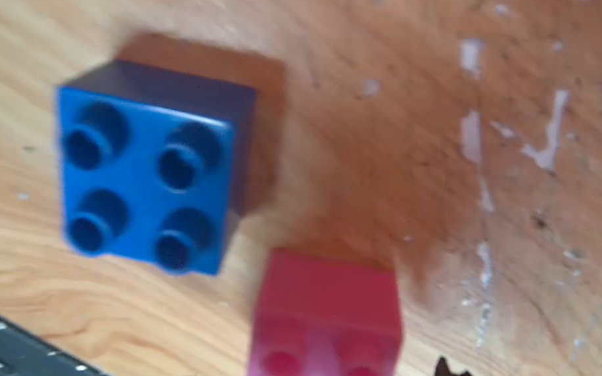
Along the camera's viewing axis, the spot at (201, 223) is 8.6 cm out.
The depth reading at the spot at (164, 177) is 8.1 cm.
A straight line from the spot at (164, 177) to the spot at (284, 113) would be 2.8 cm long.
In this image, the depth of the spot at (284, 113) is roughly 9.3 cm.
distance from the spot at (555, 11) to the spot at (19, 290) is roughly 14.3 cm
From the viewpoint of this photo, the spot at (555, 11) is 7.8 cm away.
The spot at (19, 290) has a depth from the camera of 12.5 cm.
